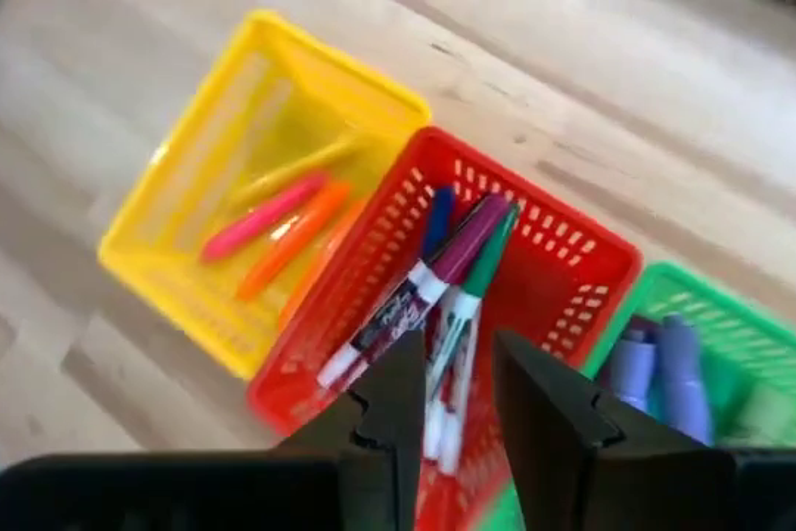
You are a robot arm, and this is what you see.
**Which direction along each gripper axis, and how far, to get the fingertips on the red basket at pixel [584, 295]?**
0.069 m to the right; 0.038 m down; 0.112 m forward

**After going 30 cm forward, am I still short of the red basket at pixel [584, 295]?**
No

